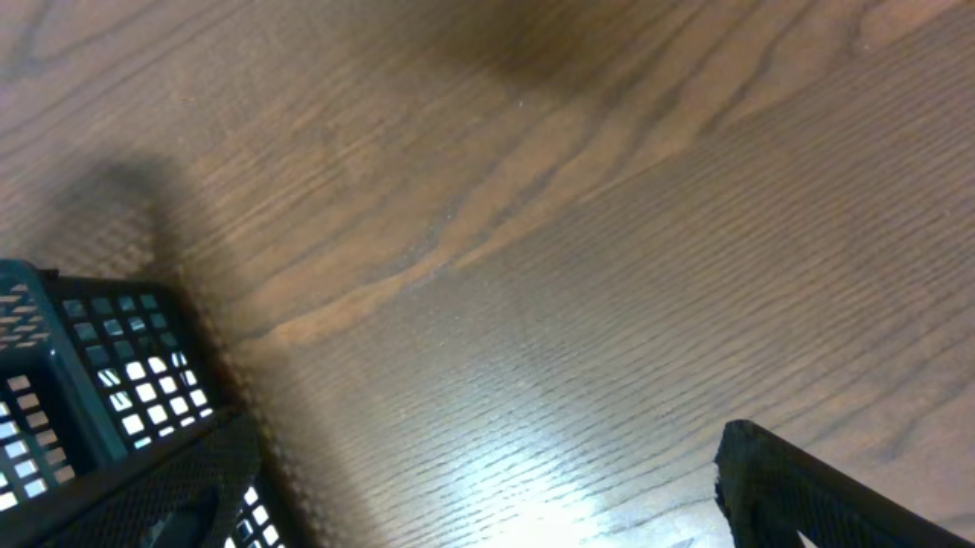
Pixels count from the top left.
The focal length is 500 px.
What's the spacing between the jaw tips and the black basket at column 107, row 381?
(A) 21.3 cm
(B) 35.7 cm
A

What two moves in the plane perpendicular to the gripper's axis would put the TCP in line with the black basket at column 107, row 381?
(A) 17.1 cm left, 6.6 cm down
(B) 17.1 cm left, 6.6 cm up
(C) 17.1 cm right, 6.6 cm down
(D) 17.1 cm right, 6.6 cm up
A

